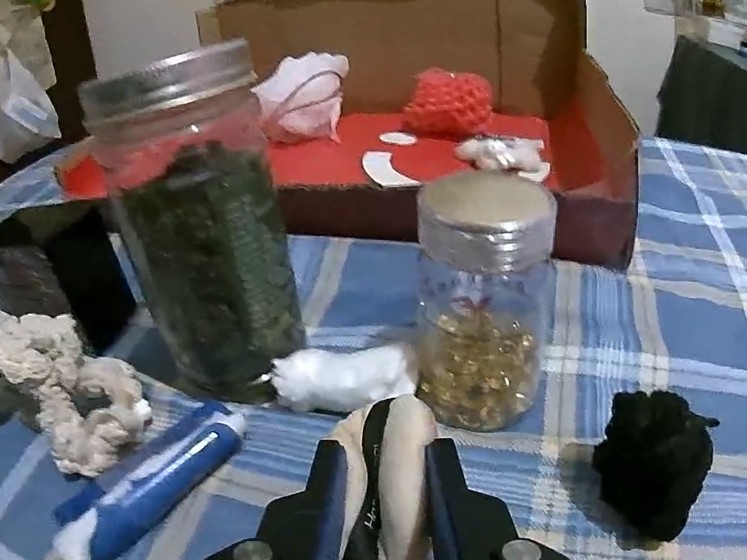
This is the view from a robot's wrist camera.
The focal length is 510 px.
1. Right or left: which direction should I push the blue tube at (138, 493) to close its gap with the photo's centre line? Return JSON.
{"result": "right"}
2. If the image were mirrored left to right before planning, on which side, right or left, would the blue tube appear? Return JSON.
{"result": "right"}
